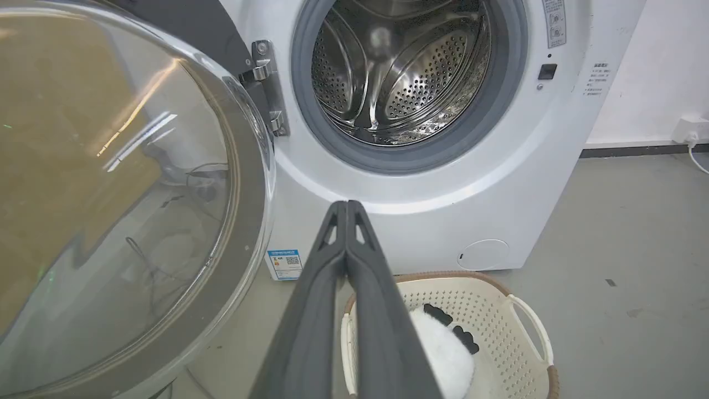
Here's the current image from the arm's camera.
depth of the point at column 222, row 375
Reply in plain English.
Seen from the camera, the point at column 222, row 375 lies at a depth of 21.1 inches.
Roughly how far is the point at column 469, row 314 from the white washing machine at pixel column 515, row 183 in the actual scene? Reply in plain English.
The segment joining the point at column 469, row 314 and the white washing machine at pixel column 515, row 183 has a length of 10.8 inches.
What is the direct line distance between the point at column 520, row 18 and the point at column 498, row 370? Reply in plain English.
The real-world distance between the point at column 520, row 18 and the point at column 498, row 370 is approximately 22.5 inches.
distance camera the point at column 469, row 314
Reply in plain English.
From where the picture was taken, the point at column 469, row 314 is about 21.4 inches away.
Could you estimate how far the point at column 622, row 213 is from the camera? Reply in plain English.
Relative to the camera, the point at column 622, row 213 sits at a depth of 31.6 inches.
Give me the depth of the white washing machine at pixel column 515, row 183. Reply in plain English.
The scene depth at the white washing machine at pixel column 515, row 183 is 19.3 inches.
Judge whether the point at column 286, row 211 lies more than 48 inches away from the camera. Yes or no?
no
